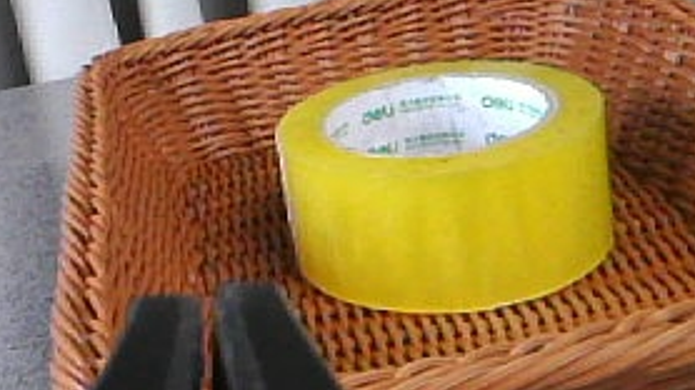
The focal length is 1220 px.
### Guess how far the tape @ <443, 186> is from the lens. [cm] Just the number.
37.9

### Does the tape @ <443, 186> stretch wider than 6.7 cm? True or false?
True.

